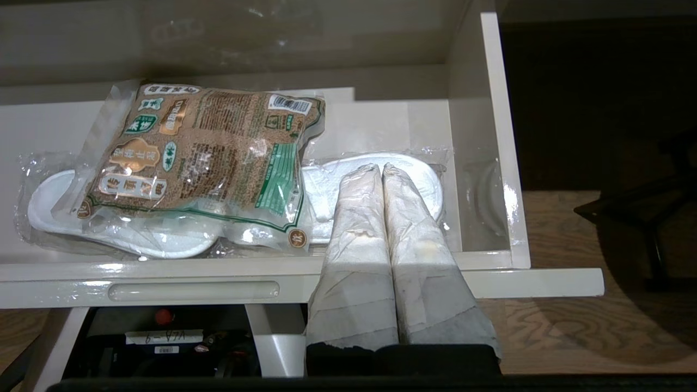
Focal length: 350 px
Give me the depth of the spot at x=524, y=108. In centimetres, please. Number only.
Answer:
90.3
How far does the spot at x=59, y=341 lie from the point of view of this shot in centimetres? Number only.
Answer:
55.4
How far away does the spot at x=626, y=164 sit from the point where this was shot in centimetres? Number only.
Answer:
86.6
